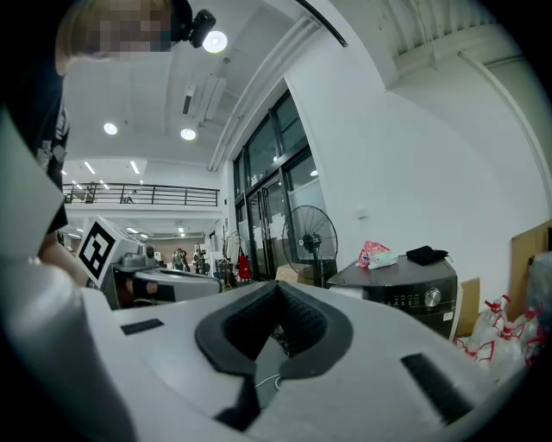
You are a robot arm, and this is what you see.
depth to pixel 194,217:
465.3 cm
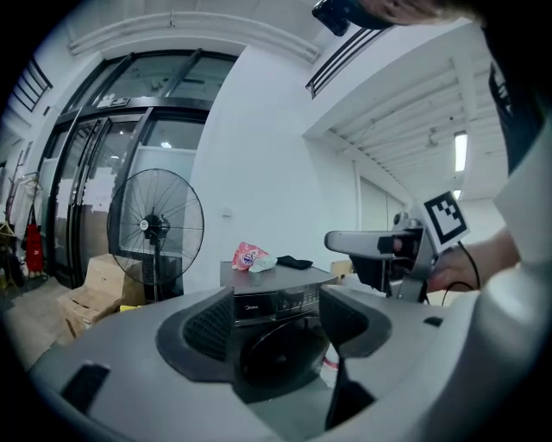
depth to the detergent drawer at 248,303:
41.1 cm
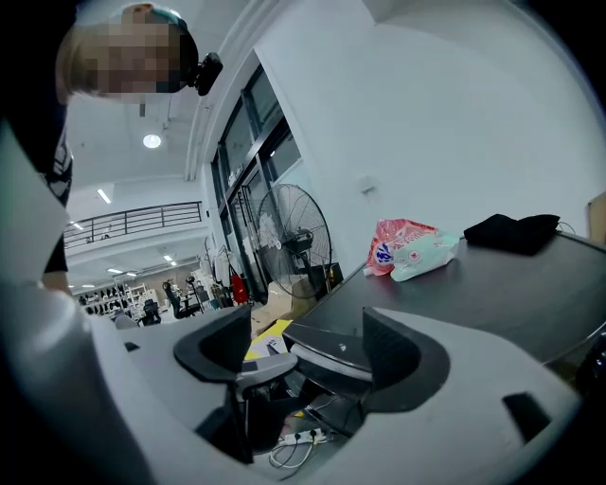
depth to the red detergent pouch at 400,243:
28.4 cm
